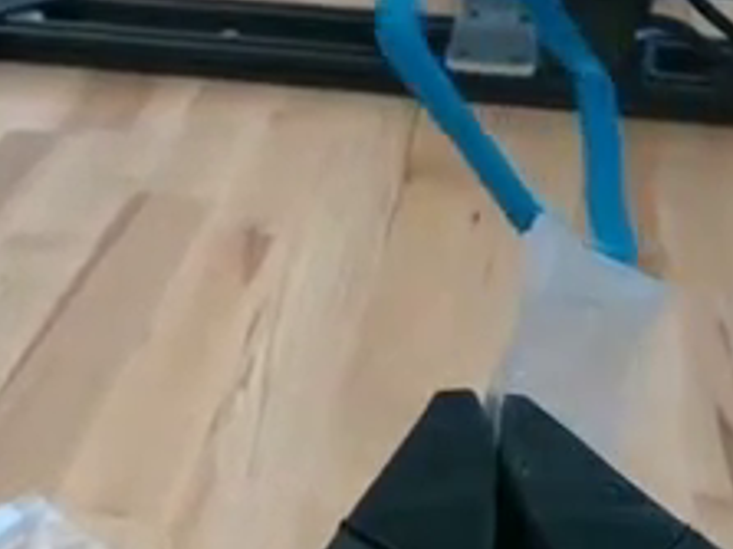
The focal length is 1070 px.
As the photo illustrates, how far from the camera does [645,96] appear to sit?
58.7 centimetres

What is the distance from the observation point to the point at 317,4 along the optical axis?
67.1 centimetres

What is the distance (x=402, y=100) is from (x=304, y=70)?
0.060 m

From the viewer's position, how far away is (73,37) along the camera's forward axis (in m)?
0.637

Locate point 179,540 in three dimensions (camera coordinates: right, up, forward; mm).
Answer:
(-63, -90, 362)

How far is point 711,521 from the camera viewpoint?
0.368m

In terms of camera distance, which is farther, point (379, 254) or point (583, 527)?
point (379, 254)

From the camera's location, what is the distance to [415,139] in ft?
1.881

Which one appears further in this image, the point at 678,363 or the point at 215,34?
the point at 215,34

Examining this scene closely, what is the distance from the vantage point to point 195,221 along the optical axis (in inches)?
20.11

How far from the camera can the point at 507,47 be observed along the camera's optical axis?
0.610 metres

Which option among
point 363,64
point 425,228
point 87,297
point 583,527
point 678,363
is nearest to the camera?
point 583,527

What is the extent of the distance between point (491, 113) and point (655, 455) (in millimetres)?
258

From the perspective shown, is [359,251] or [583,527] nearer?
[583,527]

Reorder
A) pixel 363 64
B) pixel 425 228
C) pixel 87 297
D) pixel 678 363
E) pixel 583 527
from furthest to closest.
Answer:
pixel 363 64 → pixel 425 228 → pixel 87 297 → pixel 678 363 → pixel 583 527

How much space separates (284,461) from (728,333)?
19.6 cm

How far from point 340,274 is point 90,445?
0.138 meters

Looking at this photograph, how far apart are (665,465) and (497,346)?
0.086m

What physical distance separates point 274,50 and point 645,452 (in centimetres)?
34.0

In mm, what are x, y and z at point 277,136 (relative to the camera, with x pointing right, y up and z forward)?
(-48, 75, 576)

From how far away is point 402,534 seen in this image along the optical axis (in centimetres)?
7.3

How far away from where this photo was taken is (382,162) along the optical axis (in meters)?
0.555

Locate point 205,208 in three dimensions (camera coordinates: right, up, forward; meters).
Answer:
(-0.078, 0.032, 0.521)
